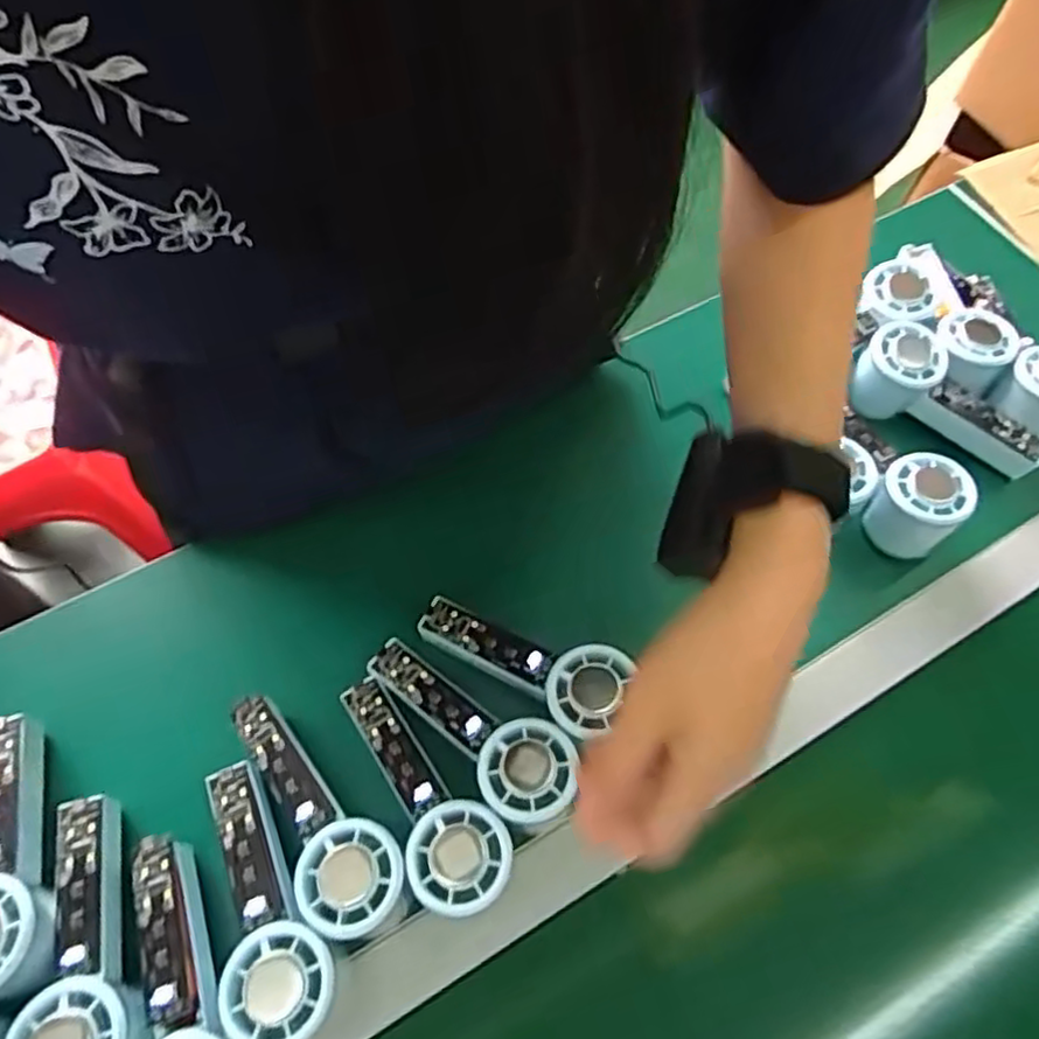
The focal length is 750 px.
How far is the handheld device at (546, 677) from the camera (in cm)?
46.9
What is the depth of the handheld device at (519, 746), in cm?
44.7
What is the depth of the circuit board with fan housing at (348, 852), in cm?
42.2
